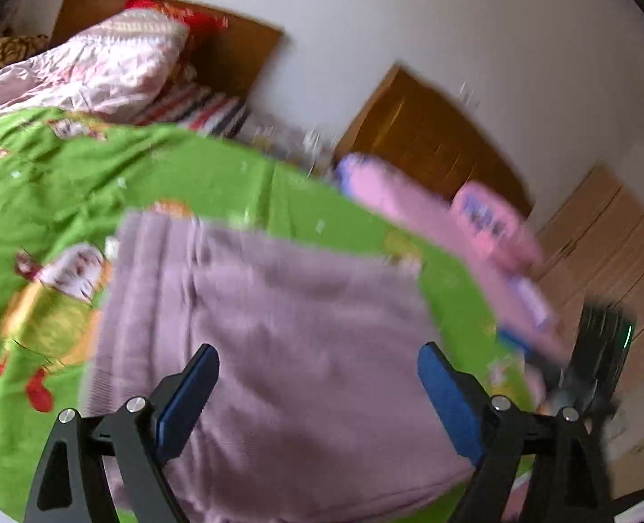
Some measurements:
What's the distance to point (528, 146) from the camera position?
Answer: roughly 1.59 m
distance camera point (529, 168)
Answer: roughly 1.74 m
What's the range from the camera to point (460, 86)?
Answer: roughly 1.31 m
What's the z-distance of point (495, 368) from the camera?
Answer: roughly 0.42 m
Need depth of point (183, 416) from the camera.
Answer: roughly 0.07 m
